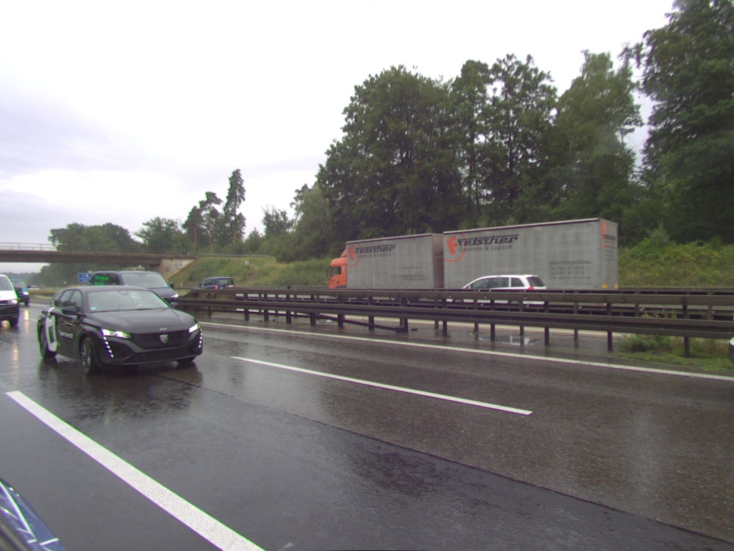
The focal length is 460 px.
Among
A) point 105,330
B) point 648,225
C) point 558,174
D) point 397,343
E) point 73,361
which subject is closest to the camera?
point 105,330

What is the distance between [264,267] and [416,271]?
43378 millimetres

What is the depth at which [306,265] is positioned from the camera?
5754cm

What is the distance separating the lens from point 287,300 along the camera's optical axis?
1634 cm

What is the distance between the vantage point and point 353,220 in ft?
189

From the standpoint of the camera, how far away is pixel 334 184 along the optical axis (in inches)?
2673

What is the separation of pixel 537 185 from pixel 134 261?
66.7 metres

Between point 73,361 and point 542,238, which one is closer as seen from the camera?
point 73,361

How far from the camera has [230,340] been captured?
11867mm

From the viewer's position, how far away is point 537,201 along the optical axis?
50.2 m

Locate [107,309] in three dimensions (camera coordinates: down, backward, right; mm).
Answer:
(676, -9466, -5301)

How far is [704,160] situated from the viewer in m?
33.4

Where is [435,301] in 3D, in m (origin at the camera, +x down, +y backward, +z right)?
(0.77, -13.86, 2.10)

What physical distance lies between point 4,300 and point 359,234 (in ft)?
161

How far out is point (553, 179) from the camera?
4730 centimetres

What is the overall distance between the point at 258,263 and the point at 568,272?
6440 centimetres

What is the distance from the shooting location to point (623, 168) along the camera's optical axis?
4182cm

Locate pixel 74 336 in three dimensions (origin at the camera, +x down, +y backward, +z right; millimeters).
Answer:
(1026, -7991, -5038)

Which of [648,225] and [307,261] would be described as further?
[307,261]

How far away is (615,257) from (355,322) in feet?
38.9

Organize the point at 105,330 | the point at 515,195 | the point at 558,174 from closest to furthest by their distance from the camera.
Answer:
1. the point at 105,330
2. the point at 558,174
3. the point at 515,195

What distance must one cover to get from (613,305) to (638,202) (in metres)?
35.7

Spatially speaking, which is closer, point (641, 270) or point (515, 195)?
point (641, 270)
